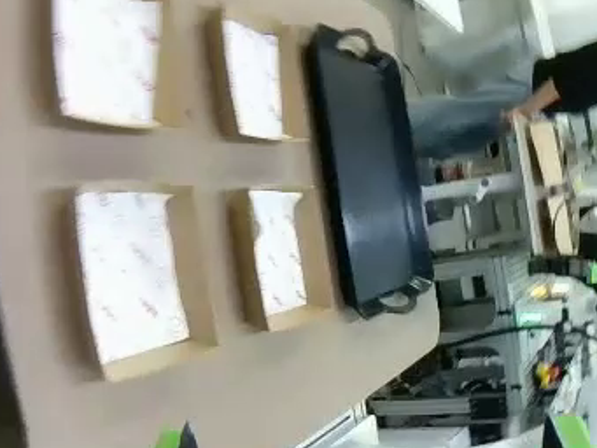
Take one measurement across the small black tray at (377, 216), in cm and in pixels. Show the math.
Physical span ~ 41.4 cm
Edge pixels: (346, 31), (392, 312)
Apparent span = sqrt((392 - 346)**2 + (312 - 31)**2) = 285 px
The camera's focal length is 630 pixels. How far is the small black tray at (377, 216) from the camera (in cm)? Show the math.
Distance = focal length * physical span / apparent span = 630 * 41.4 / 285 = 91.5 cm
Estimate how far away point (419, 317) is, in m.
1.02
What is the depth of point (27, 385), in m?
0.37
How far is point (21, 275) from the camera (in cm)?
38.1
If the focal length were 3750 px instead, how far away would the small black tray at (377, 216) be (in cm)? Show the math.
Distance = focal length * physical span / apparent span = 3750 * 41.4 / 285 = 544.7 cm
